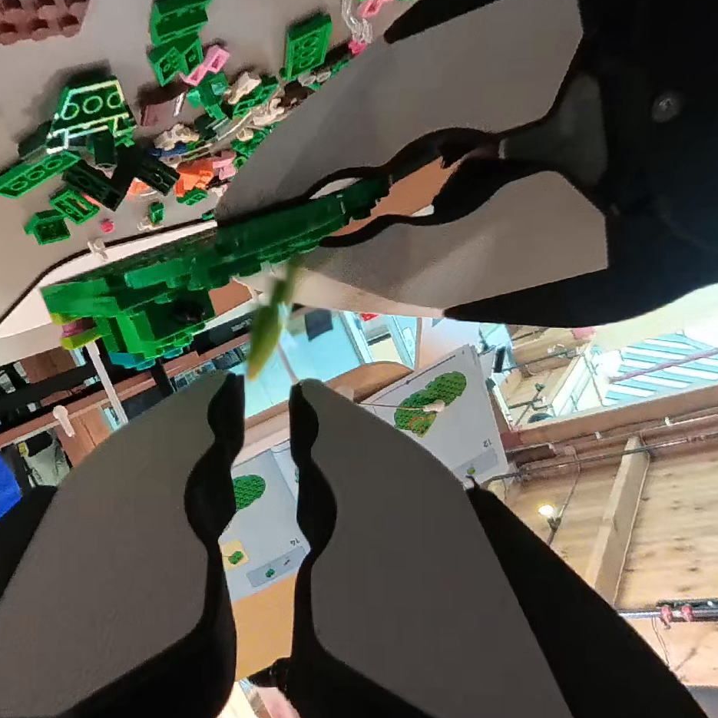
In this image, the depth of pixel column 400, row 61 is roughly 149 mm.
Measured from the camera, pixel column 196, row 696 is 64 mm away.
The depth offset of pixel column 12, row 424 relative to pixel column 98, row 21 is 1510 mm.
Between pixel column 507, row 635 and pixel column 223, row 388, the greater distance from the camera belongs to pixel column 223, row 388.
The camera's distance to pixel column 294, row 17 comes out to 225 mm.
